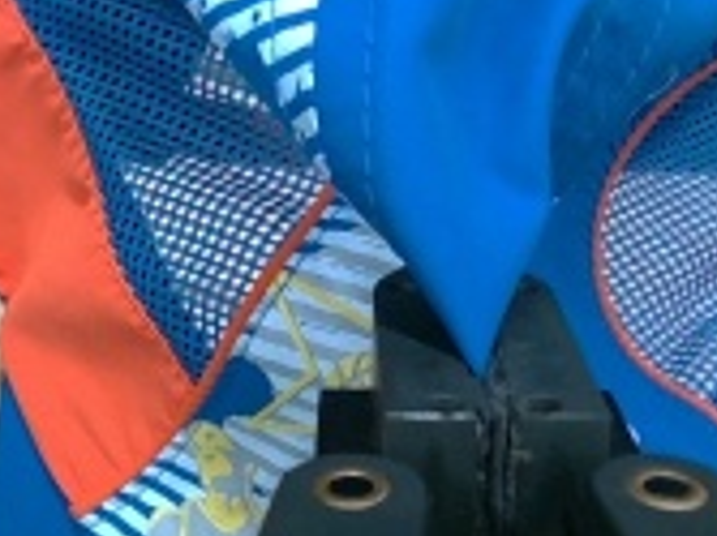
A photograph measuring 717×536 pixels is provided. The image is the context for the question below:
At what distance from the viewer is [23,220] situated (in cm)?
14.9

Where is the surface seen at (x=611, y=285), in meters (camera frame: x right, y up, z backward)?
(0.037, -0.003, -0.136)

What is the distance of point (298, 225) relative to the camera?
129 millimetres

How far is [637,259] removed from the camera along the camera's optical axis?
0.450ft

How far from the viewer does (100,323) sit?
0.139 meters

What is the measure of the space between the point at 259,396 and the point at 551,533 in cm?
6.0

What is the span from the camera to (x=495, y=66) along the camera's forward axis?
106 millimetres

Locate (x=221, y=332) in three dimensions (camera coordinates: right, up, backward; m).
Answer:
(-0.019, -0.009, -0.133)

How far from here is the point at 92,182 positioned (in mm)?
139

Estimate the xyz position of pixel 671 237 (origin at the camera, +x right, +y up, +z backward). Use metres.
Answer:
(0.047, 0.004, -0.138)

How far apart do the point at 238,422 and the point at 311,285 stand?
0.022 meters

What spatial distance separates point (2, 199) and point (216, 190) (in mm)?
40

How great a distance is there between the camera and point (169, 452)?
13.5 centimetres

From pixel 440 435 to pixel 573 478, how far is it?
1.2 cm

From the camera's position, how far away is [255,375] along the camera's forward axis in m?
0.132

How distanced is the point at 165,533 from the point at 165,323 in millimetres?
30

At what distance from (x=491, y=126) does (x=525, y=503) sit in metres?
0.043

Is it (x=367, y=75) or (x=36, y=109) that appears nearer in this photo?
(x=367, y=75)

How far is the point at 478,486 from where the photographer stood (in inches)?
3.17

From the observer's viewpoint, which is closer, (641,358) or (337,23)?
(337,23)

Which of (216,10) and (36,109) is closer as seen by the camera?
(216,10)
